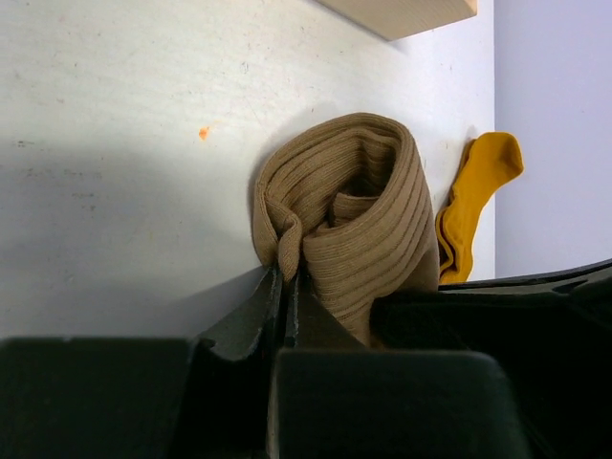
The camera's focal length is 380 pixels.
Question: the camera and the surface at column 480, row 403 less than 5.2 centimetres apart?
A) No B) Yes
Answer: B

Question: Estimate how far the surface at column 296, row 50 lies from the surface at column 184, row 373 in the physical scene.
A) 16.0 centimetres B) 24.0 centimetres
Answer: A

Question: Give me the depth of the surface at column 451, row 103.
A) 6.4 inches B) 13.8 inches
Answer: B

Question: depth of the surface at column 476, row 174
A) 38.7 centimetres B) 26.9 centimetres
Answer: A

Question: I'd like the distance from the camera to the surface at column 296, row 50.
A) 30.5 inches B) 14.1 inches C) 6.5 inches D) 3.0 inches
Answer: C

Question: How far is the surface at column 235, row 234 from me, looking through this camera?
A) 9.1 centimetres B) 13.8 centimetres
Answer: B

